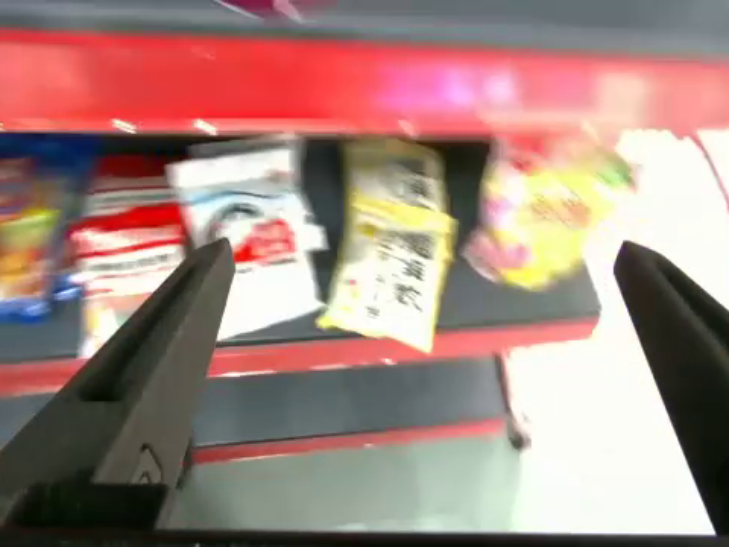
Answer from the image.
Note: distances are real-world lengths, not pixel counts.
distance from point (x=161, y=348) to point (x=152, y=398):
0.4 inches.
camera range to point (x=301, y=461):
39.7 inches.
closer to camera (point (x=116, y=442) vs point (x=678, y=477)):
Point (x=116, y=442).
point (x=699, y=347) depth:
3.4 inches.
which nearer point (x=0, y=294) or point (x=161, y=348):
Point (x=161, y=348).
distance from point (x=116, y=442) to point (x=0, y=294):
23.4 inches.
